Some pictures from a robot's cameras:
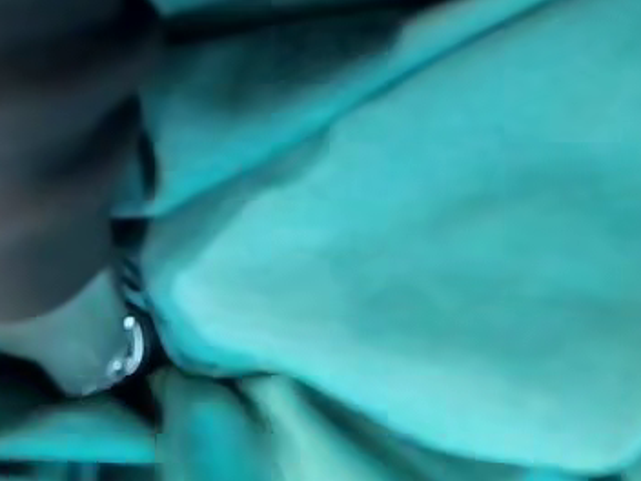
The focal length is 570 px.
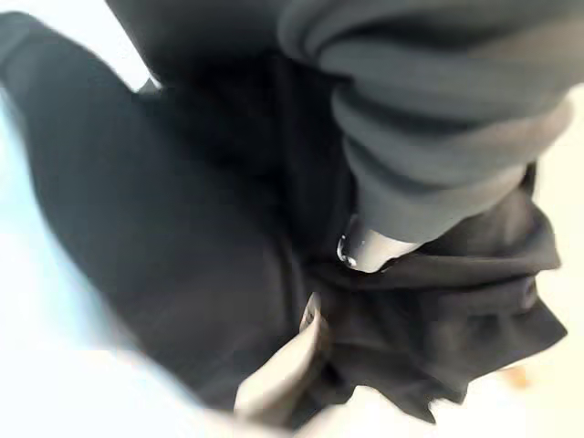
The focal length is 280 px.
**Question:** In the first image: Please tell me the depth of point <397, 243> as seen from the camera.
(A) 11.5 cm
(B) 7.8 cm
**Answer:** B

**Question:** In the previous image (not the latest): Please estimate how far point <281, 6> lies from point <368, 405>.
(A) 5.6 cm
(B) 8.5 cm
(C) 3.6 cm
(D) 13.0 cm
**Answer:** A

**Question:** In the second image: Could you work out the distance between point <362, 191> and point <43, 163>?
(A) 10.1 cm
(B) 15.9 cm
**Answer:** B

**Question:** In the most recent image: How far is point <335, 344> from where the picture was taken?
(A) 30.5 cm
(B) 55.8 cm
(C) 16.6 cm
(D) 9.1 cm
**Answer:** C

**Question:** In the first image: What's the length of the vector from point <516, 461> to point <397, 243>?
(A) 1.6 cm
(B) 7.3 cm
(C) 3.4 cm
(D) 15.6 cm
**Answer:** C

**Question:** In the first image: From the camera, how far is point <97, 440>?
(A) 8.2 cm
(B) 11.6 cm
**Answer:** A

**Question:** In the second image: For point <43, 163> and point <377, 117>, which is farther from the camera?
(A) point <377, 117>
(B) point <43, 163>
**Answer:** B

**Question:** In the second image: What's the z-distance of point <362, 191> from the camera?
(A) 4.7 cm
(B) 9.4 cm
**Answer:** B

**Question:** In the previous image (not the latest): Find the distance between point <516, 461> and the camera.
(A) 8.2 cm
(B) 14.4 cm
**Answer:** A

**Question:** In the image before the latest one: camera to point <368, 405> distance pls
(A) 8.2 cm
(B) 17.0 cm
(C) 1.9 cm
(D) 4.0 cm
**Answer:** A

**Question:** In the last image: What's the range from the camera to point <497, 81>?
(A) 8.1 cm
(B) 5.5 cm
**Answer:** B

